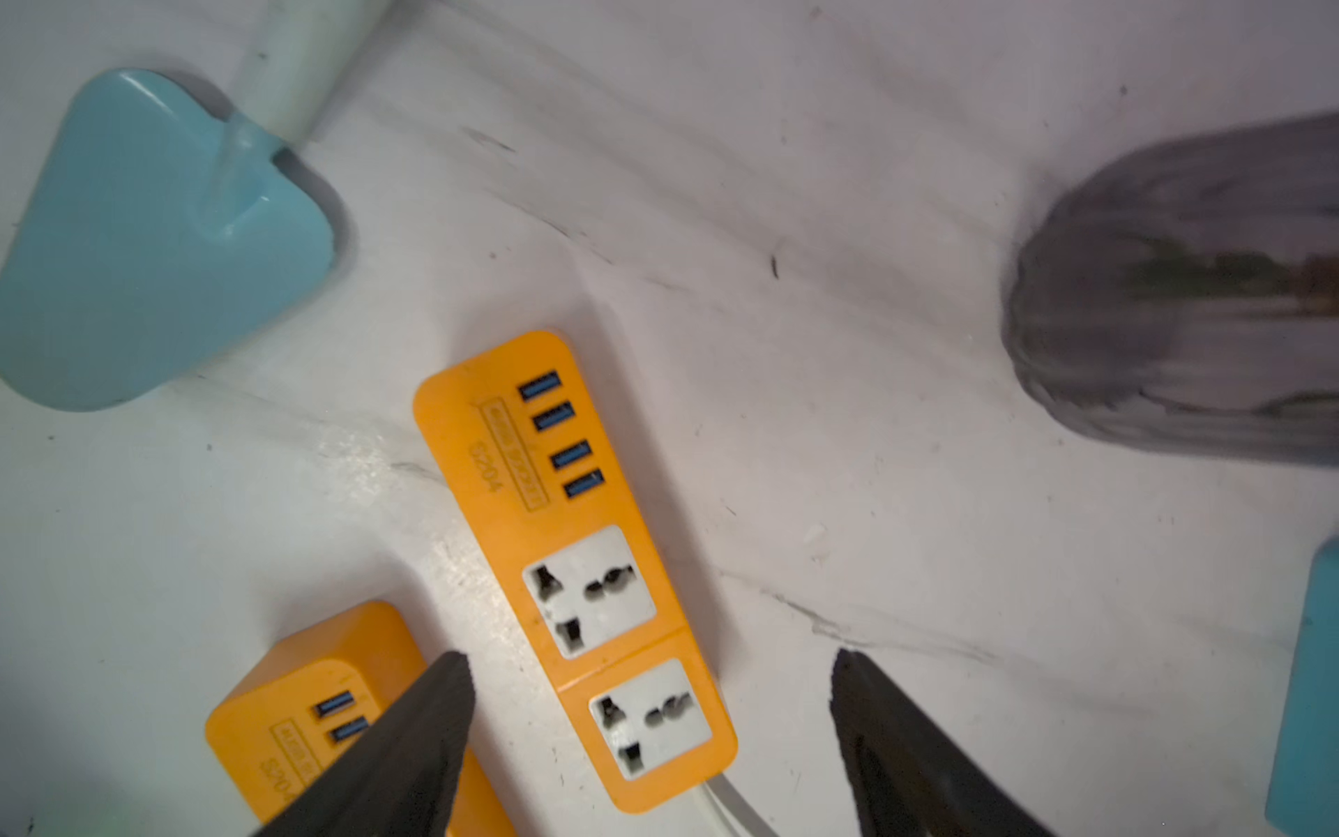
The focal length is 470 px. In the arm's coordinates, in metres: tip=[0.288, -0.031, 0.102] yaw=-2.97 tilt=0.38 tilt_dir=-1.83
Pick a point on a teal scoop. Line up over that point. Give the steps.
Teal scoop: pixel (159, 238)
Where the gripper would land: (633, 554)
Gap right in the picture ≈ -0.138 m
Gap up in the picture ≈ 0.094 m
Picture right, in the arm's axes = (cos(yaw), sin(yaw)) = (cos(-2.97), sin(-2.97)) = (-0.985, -0.171)
Picture up, in the arm's axes = (-sin(yaw), cos(yaw)) = (0.171, -0.985)
Move = gap right × picture right + gap up × picture up = -0.138 × (-0.985, -0.171) + 0.094 × (0.171, -0.985) = (0.152, -0.069) m
New position = tip + move = (0.288, -0.031) + (0.152, -0.069) = (0.440, -0.100) m
Distance to move = √(0.152² + (-0.069)²) = 0.167 m
Lined up already (within 0.02 m)? 0.167 ≥ 0.02, so no
